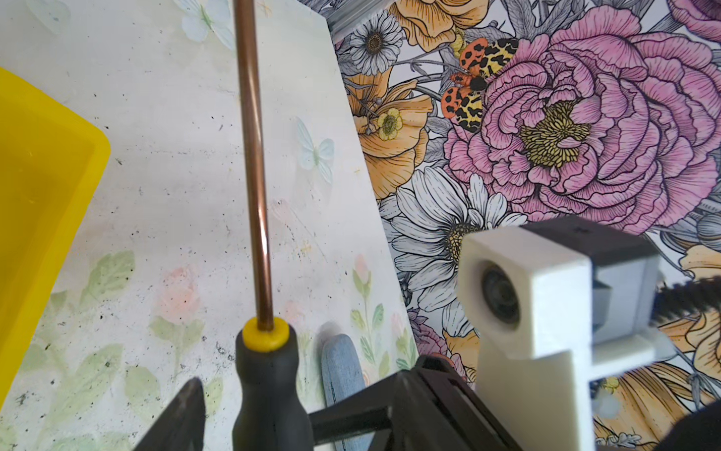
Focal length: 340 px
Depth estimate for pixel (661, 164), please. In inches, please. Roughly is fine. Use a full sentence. The z-distance from the camera to pixel (661, 164) is 21 inches.
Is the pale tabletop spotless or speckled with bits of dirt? Speckled with dark bits
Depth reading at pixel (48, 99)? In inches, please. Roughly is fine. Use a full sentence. The camera's distance to pixel (48, 99) comes out to 7 inches.
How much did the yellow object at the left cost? The photo can't show that
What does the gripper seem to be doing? Holding a screwdriver
